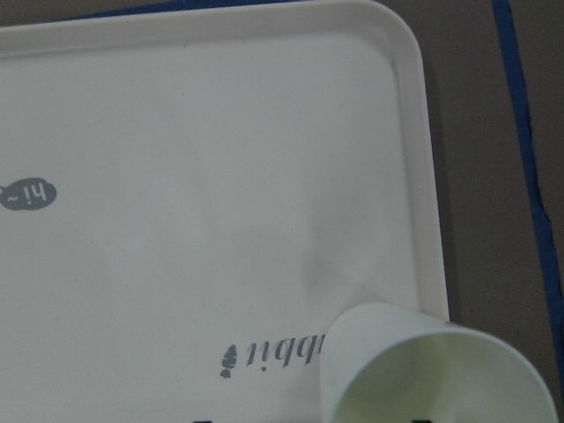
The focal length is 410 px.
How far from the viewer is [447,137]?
21.8 cm

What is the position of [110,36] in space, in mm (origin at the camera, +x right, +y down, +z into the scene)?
(-86, -89, 205)

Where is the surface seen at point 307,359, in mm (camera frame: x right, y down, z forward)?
(13, 74, 209)

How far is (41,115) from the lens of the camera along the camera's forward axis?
0.205 meters

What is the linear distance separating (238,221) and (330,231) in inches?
1.88

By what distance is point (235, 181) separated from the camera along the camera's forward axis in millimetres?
209

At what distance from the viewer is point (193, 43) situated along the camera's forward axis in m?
0.208

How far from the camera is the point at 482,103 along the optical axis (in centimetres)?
21.9

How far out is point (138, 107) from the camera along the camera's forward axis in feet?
0.681

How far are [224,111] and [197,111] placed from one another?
0.013 metres

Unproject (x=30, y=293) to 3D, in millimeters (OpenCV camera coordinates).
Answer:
(-126, 40, 204)

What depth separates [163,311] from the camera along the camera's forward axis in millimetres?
207

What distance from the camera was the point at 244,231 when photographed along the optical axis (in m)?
0.209

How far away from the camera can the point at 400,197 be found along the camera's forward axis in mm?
211

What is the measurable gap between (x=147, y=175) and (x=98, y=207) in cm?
2.9

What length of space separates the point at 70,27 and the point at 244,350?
0.182 meters

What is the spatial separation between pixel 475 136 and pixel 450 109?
0.76 inches

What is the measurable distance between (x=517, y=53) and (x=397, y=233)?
4.67 inches
